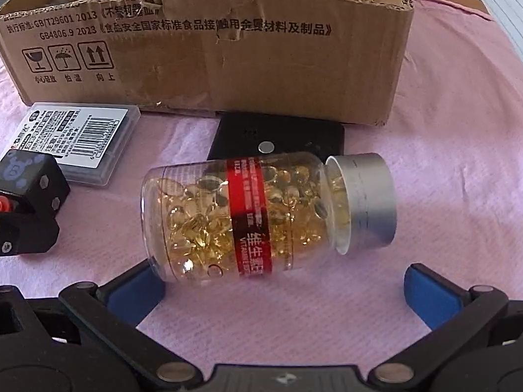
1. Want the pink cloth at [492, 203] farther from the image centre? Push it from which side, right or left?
left
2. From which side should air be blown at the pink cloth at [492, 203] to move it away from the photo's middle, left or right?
left
